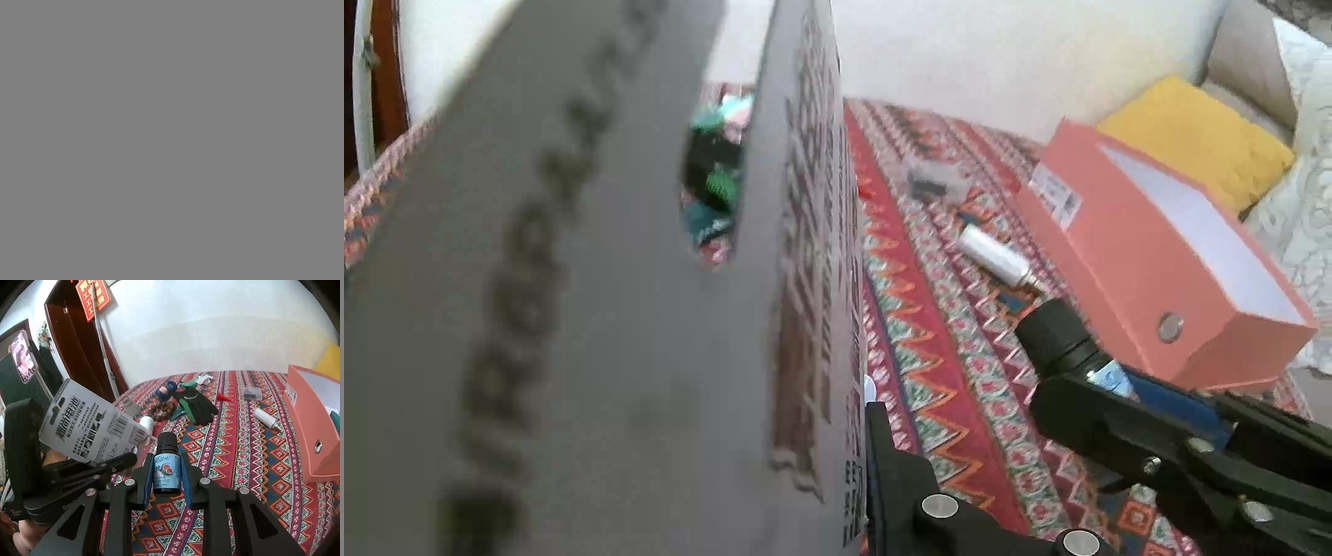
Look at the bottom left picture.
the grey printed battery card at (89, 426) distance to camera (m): 0.118
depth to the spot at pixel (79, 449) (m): 0.112
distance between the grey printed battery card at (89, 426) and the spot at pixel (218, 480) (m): 0.236
